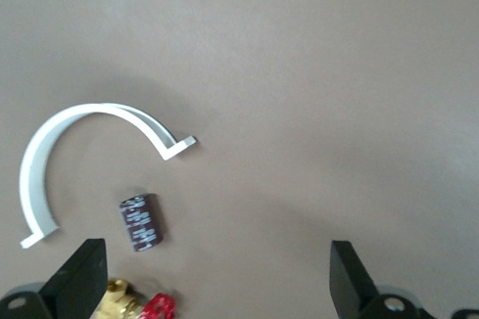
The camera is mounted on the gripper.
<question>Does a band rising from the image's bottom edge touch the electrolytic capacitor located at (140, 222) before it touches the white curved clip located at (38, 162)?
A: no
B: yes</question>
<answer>B</answer>
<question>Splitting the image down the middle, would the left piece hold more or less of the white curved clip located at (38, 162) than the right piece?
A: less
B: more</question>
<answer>B</answer>
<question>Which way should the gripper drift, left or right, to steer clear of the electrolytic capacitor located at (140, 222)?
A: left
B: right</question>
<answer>B</answer>
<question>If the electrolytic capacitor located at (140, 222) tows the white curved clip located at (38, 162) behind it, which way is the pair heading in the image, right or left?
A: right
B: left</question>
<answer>A</answer>
